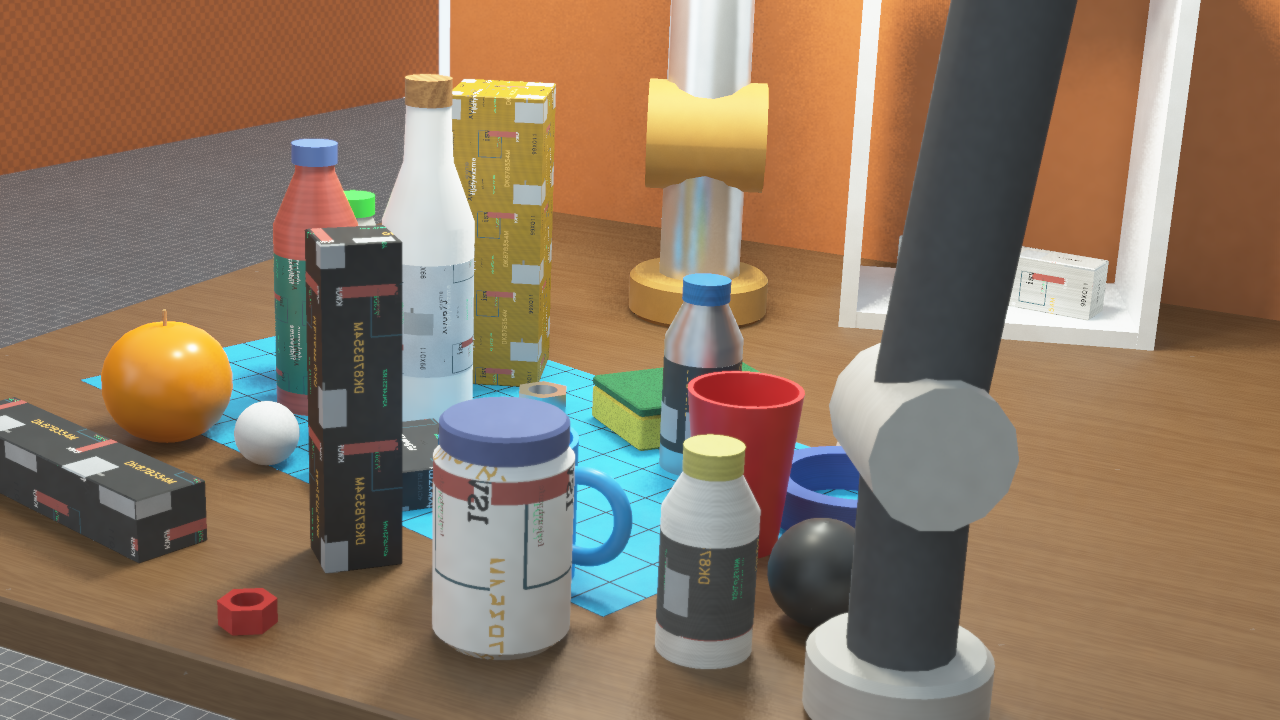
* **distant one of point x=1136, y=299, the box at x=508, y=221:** point x=1136, y=299
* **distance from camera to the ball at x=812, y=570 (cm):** 88.0
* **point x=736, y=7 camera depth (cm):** 138.5
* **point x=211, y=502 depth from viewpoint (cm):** 103.7
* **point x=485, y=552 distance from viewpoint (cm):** 83.9
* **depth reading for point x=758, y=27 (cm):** 165.9
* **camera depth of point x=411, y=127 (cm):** 111.7
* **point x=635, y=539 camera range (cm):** 100.9
